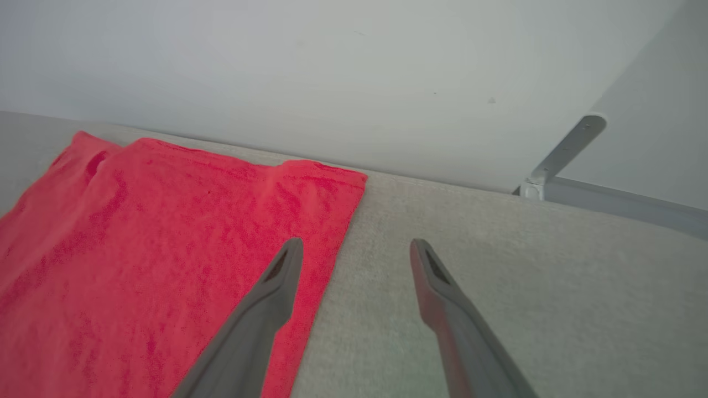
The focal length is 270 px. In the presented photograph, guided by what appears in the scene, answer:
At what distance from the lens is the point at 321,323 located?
0.20 meters

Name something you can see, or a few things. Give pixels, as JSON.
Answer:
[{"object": "garment", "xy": [138, 237]}, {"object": "metal bracket", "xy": [558, 151]}]

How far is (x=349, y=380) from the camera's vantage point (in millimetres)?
185
